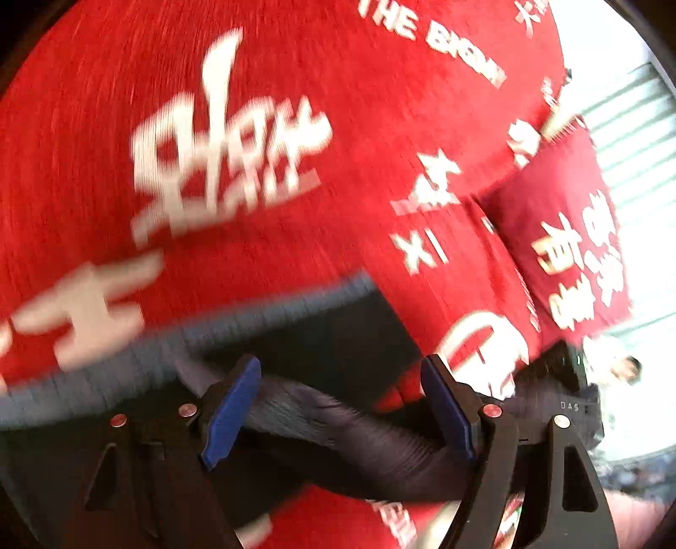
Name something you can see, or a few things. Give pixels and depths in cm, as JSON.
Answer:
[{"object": "red bedspread", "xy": [296, 139], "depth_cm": 21.0}]

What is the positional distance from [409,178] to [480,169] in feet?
0.704

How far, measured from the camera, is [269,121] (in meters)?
0.175

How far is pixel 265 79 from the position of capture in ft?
0.465

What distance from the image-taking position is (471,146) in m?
0.372

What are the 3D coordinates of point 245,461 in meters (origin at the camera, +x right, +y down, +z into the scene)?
(-0.077, 0.146, 0.170)

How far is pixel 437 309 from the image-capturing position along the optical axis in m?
0.368

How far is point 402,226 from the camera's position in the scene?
396 millimetres

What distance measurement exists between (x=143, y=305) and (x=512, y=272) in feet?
2.205

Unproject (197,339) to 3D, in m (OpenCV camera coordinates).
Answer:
(-0.123, 0.046, 0.199)

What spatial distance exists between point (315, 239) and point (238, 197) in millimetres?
118

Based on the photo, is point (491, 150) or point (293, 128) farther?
point (491, 150)

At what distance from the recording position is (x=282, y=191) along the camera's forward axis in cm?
24.8

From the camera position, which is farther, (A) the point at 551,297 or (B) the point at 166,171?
(A) the point at 551,297

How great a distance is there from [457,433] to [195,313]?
220mm

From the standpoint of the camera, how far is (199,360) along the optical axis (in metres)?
0.192

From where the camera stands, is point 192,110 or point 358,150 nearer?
point 192,110

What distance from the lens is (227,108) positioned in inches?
5.56
